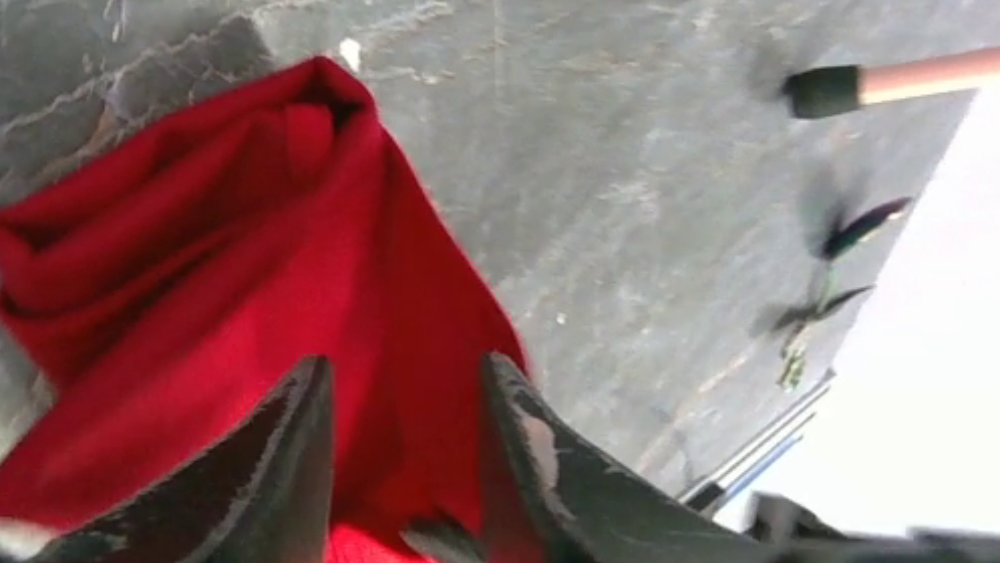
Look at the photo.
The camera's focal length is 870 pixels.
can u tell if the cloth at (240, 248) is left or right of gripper Left.
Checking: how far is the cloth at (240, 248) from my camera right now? About 5.9 inches.
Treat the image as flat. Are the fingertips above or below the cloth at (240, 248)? Below.
